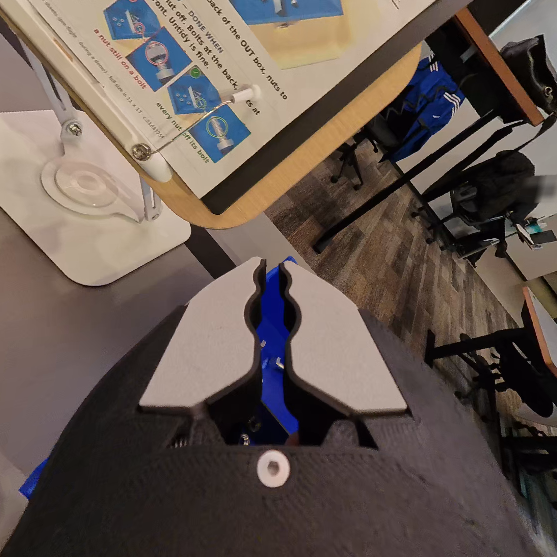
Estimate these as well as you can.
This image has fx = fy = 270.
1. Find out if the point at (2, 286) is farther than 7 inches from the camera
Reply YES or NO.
YES
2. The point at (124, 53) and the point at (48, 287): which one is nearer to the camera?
The point at (124, 53) is nearer.
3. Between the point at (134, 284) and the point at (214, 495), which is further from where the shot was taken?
The point at (134, 284), I'd say.
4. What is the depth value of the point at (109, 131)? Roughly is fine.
The point at (109, 131) sits about 7 inches away.
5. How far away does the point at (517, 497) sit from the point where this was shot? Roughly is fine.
Close to 84 inches.
